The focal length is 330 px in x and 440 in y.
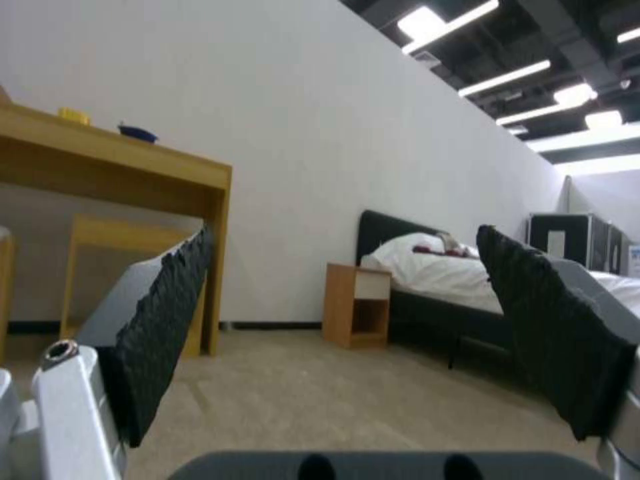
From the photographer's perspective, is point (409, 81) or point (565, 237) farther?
point (565, 237)

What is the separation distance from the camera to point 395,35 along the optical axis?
16.730 ft

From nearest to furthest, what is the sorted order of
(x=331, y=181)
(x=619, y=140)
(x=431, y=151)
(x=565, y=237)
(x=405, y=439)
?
(x=405, y=439) → (x=331, y=181) → (x=431, y=151) → (x=565, y=237) → (x=619, y=140)

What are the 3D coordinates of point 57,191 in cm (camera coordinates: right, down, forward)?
(-130.9, -18.0, 159.4)

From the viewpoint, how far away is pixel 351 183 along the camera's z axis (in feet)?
8.871

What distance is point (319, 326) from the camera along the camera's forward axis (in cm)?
255.0

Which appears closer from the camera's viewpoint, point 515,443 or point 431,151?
point 515,443

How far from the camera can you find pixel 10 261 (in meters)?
1.118

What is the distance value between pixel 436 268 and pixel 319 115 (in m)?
1.211

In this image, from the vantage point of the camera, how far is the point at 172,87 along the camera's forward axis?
75.03 inches

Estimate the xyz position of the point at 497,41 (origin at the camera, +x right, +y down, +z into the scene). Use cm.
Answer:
(285.9, -241.9, 526.6)

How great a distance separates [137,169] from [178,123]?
518 mm

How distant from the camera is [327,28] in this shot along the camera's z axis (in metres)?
2.509

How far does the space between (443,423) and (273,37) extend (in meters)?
2.045

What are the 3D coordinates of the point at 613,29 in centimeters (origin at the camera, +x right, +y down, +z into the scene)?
(426.1, -231.5, 477.4)

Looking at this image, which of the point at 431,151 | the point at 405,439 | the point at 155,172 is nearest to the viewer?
the point at 405,439

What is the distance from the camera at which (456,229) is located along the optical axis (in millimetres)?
3543

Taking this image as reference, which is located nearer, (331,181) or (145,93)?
(145,93)

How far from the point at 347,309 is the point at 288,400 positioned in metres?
0.931

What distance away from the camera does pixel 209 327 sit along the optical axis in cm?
166.7

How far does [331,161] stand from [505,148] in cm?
270.9

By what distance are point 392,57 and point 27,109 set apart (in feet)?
8.461

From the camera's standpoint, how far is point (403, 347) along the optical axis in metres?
2.401
